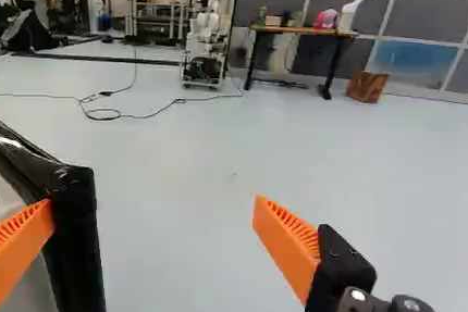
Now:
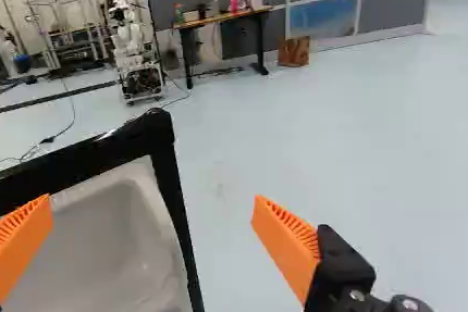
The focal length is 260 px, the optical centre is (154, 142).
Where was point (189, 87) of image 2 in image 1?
[246, 88]
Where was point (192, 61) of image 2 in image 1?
[258, 65]
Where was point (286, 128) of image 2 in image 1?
[319, 151]
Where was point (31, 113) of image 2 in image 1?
[99, 68]
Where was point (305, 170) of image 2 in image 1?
[316, 188]
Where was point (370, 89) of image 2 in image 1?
[425, 145]
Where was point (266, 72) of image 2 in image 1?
[328, 97]
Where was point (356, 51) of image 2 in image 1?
[434, 107]
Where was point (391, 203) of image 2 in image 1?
[378, 239]
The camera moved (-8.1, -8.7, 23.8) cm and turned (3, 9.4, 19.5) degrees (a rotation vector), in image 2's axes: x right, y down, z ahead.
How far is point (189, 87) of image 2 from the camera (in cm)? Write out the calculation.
Match in image 1: (246, 88)
Lens distortion: small
Without the rotation = (246, 88) rotated by (-3, -9.4, -19.5) degrees = (181, 84)
Disparity in x = 181 - 189 = -8 px, too small to triangulate
Depth ≈ 321.9 cm
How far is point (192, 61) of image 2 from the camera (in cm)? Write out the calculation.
Match in image 1: (258, 65)
Lens distortion: small
Without the rotation = (258, 65) rotated by (-3, -9.4, -19.5) degrees = (184, 61)
Disparity in x = 184 - 192 = -8 px, too small to triangulate
Depth ≈ 363.9 cm
